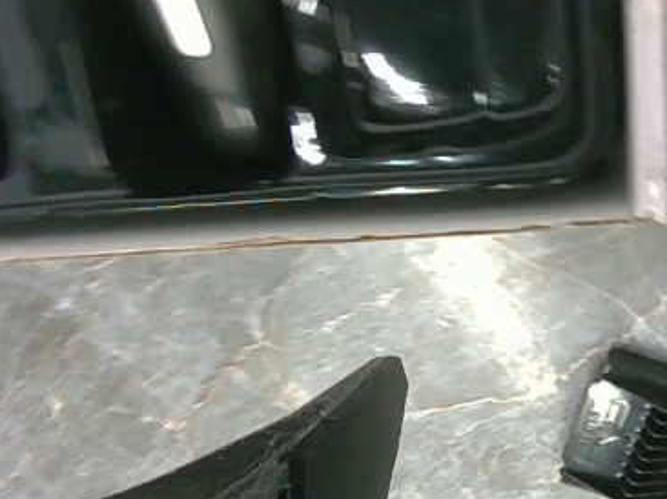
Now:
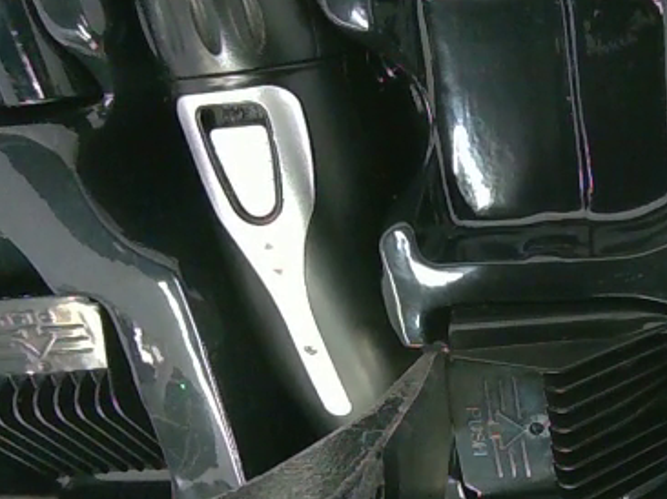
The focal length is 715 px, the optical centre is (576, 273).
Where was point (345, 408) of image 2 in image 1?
[204, 51]
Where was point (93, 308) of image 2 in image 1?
out of view
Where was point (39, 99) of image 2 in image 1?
out of view
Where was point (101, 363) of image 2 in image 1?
out of view
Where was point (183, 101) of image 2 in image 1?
out of view
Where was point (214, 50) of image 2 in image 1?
out of view
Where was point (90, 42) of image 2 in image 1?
out of view
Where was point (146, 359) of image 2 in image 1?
out of view
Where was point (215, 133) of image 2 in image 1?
out of view
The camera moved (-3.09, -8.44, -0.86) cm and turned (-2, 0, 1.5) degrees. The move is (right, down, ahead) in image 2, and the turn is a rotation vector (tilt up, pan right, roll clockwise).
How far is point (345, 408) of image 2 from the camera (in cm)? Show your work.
In image 1: (204, 51)
Lens distortion: small
With the camera's turn undone = (204, 51) rotated by (2, 0, -1.5) degrees = (194, 33)
Disparity in y = 33 - 408 = -375 px
Pixels from centre = 33 - 273 = -240 px
Depth = (focal length * move down - pixels from centre * move ahead) / disparity = (715 * (-8.44) - (-240) * (-0.86)) / (-375) = (-6034.6 - 206.4) / (-375) = -6241 / (-375) = 16.6 cm
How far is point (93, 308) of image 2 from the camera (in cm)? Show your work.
In image 1: out of view, so can't triangulate
Depth ~ 15.1 cm
